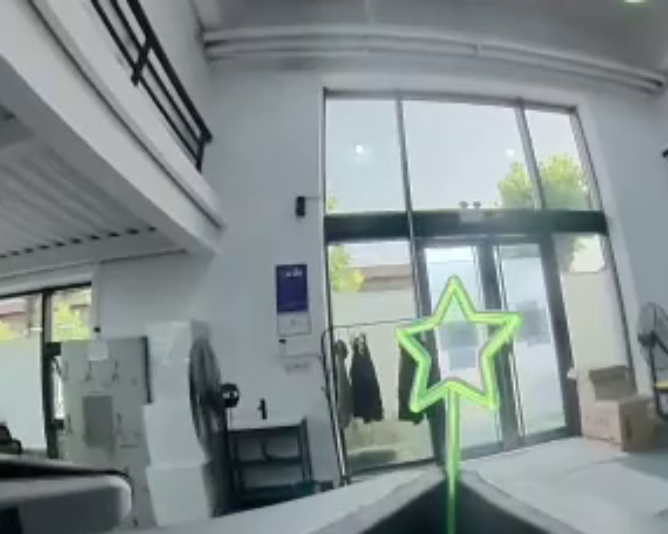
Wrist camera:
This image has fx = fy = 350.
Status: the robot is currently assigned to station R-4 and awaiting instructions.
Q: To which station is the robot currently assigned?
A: Station R-4
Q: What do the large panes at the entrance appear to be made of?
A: The large panes appear to be made of clear glass.
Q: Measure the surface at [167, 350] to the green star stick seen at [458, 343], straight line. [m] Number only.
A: 2.69
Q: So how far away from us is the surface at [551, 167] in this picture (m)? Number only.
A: 3.87
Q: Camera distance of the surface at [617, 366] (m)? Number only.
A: 2.69
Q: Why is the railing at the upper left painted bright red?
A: The railing at the upper left is black, not bright red.
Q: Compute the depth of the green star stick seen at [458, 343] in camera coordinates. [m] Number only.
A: 3.40
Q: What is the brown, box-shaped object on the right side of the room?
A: A cardboard box
